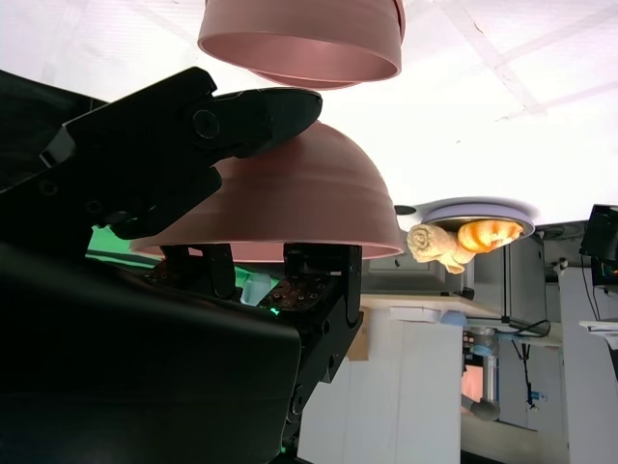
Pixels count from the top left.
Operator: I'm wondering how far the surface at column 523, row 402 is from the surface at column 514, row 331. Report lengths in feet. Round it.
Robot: Approx. 7 ft
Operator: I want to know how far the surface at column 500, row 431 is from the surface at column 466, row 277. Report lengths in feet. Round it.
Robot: Approx. 9 ft
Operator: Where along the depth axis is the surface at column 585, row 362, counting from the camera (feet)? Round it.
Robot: Approx. 9 ft
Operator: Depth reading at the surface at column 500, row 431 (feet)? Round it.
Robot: Approx. 13 ft
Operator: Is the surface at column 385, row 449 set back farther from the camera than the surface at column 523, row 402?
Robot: No
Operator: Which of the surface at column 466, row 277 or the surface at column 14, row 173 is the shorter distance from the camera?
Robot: The surface at column 14, row 173
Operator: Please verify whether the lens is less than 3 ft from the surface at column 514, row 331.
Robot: No
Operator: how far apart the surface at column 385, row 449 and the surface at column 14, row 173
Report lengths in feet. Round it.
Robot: Approx. 7 ft
